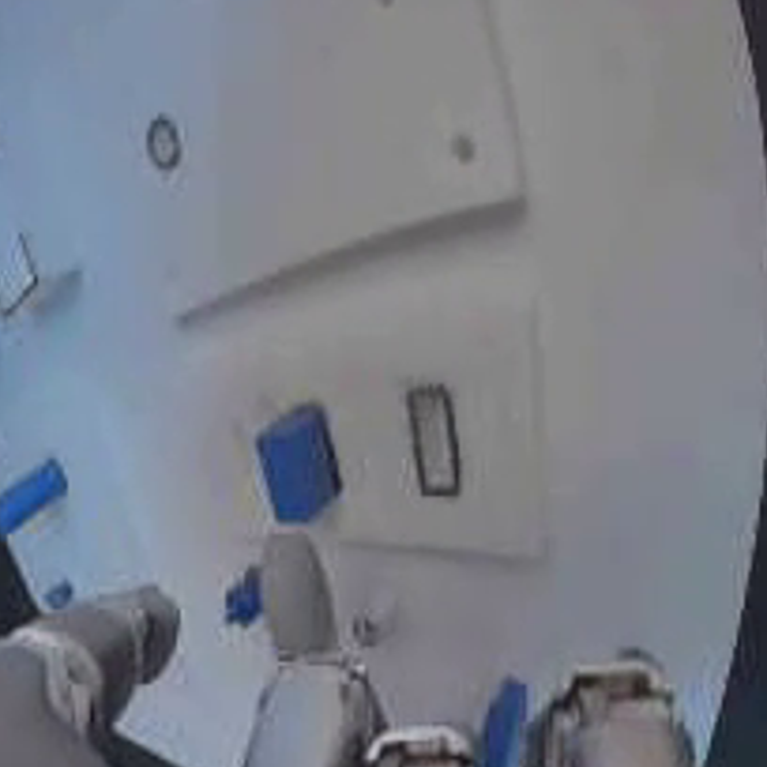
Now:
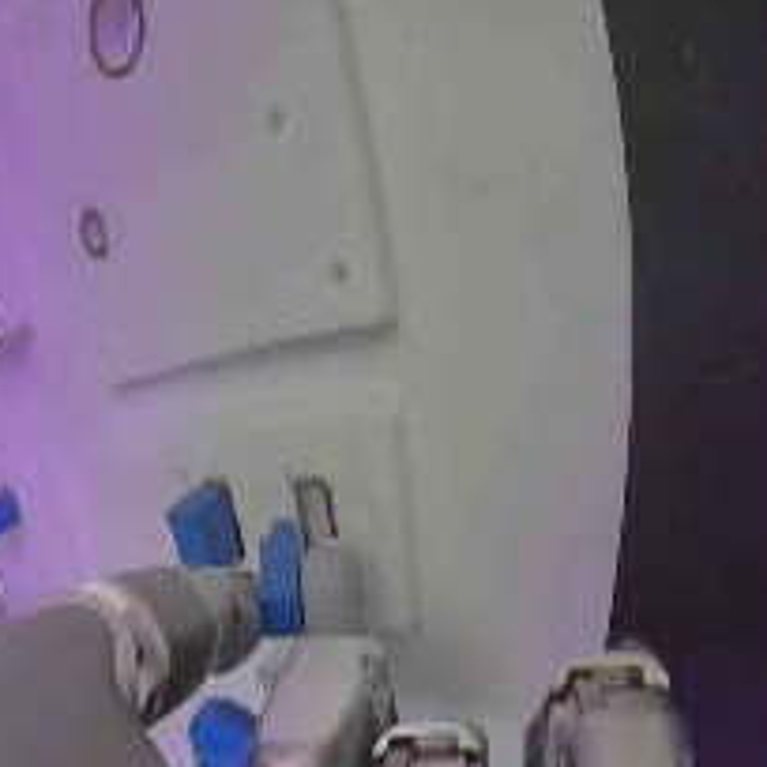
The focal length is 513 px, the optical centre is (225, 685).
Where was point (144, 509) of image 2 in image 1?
[217, 452]
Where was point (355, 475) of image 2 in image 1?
[476, 380]
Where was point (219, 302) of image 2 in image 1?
[318, 196]
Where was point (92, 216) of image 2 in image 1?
[162, 125]
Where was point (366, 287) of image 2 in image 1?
[495, 162]
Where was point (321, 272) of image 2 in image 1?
[441, 151]
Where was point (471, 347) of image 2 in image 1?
[607, 230]
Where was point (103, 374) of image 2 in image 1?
[172, 301]
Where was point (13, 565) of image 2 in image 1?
[55, 541]
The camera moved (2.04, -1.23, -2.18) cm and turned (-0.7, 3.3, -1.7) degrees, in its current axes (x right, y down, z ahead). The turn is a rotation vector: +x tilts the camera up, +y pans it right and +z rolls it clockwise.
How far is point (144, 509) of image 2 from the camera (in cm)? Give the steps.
Match in image 1: (217, 452)
Lens distortion: too large to triangulate
Depth by eye: about 19.3 cm
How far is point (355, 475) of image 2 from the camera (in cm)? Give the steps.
Match in image 1: (476, 380)
Lens distortion: too large to triangulate
Depth by eye: about 12.5 cm
